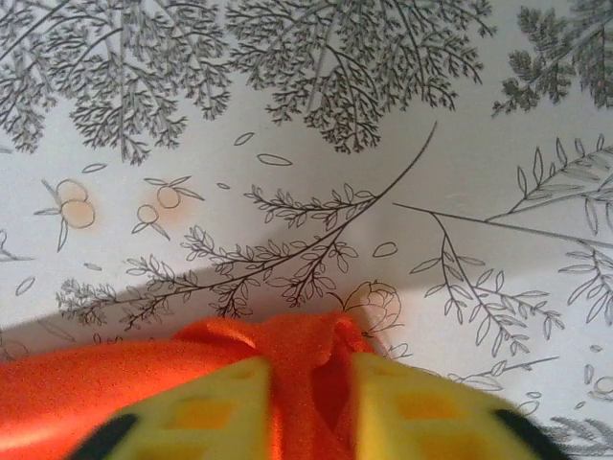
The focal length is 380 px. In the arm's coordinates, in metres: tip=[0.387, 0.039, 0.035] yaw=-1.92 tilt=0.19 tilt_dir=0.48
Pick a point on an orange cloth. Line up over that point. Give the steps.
Orange cloth: at (56, 395)
Spot straight below the gripper: (316, 357)
Offset right in the image ≈ -0.081 m
Offset up in the image ≈ -0.021 m
Image right, in the arm's axes = (cos(yaw), sin(yaw)) = (cos(-1.92), sin(-1.92)) = (-0.342, -0.940)
Image up, in the arm's axes = (-sin(yaw), cos(yaw)) = (0.940, -0.342)
Move = offset right × image right + offset up × image up = -0.081 × (-0.342, -0.940) + (-0.021) × (0.940, -0.342) = (0.008, 0.083) m
Target = tip + move = (0.387, 0.039) + (0.008, 0.083) = (0.395, 0.122) m
Length of the move = √(0.008² + 0.083²) = 0.083 m
Lined up already (within 0.02 m)? 0.083 ≥ 0.02, so no
